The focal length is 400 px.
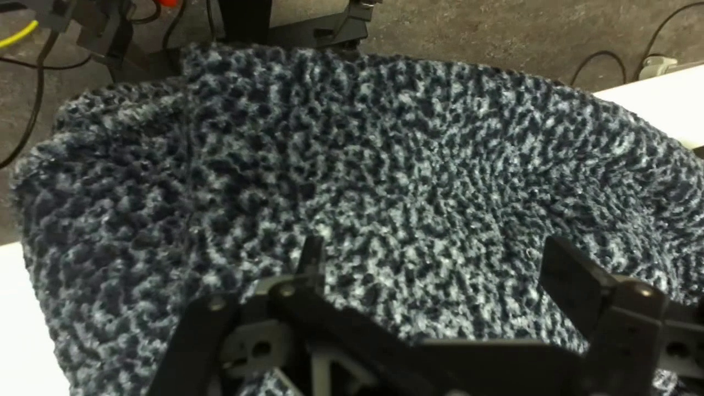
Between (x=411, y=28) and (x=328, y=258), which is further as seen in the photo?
(x=411, y=28)

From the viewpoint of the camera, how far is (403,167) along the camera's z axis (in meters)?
0.249

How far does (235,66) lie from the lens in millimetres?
233

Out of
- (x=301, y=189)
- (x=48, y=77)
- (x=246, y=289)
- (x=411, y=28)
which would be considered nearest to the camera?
(x=246, y=289)

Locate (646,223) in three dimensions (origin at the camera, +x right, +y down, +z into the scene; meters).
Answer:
(0.217, 0.019, 0.299)

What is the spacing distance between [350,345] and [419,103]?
0.660 ft

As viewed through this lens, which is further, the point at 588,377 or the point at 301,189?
the point at 301,189

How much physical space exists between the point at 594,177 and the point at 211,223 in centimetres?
28.3

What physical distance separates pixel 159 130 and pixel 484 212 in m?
0.221

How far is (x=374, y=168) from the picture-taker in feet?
0.785

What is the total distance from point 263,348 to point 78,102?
0.246 meters

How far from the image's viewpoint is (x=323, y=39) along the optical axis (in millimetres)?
1005

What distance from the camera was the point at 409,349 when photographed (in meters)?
0.087

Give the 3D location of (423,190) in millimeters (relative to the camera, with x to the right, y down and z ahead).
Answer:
(44, -5, 255)

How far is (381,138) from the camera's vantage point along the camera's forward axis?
0.249 metres

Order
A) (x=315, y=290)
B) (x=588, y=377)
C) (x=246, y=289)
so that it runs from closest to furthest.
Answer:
(x=588, y=377) → (x=315, y=290) → (x=246, y=289)

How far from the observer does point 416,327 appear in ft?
0.713

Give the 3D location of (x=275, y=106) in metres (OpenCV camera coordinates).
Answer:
(-0.046, -0.053, 0.234)

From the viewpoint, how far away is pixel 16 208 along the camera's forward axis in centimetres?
24.3

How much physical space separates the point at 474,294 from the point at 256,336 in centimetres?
15.7

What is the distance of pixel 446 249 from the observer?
0.794ft

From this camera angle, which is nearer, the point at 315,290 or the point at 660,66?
the point at 315,290

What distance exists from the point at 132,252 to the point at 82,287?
0.104 ft
